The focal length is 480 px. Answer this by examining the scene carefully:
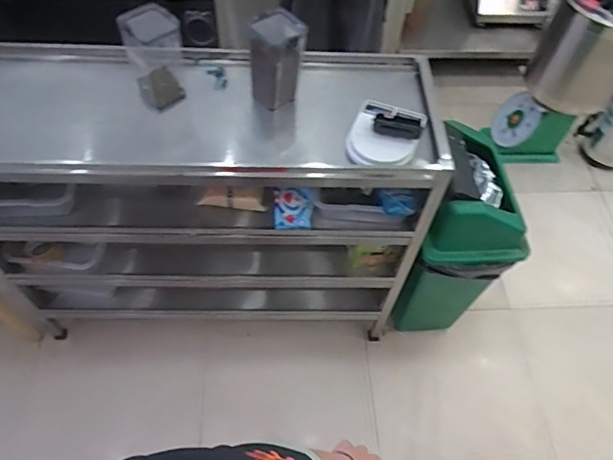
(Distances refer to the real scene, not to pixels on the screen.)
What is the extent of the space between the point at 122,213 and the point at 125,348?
22.76 inches

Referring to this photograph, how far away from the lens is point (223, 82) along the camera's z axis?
123.2 centimetres

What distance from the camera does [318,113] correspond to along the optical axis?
1.264m

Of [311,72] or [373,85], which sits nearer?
[311,72]

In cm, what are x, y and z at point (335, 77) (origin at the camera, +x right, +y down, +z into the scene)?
(7.2, -37.5, 123.0)

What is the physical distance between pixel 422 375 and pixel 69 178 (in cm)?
134.6

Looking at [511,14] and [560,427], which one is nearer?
[560,427]

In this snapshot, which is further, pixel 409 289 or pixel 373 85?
pixel 409 289

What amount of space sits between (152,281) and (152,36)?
80.4 centimetres

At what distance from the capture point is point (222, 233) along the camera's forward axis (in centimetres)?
125.6

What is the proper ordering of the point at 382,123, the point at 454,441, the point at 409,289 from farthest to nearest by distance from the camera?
the point at 454,441
the point at 409,289
the point at 382,123

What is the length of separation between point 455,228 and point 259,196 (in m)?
0.523

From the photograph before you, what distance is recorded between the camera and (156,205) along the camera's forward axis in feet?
4.954

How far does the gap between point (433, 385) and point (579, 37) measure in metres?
1.393

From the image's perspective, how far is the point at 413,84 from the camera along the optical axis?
4.273ft

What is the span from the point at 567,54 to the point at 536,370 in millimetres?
1217

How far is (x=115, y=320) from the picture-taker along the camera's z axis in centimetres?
167.6

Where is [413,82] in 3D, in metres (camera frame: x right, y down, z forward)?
(0.281, -0.382, 1.300)

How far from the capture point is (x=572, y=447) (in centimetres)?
160.9

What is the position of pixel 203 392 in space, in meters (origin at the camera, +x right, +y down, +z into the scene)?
(-0.413, 0.647, 1.864)

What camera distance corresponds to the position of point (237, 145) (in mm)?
1364

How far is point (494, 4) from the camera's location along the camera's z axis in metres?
2.549

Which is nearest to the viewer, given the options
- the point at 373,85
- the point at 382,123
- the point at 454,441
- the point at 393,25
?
the point at 382,123
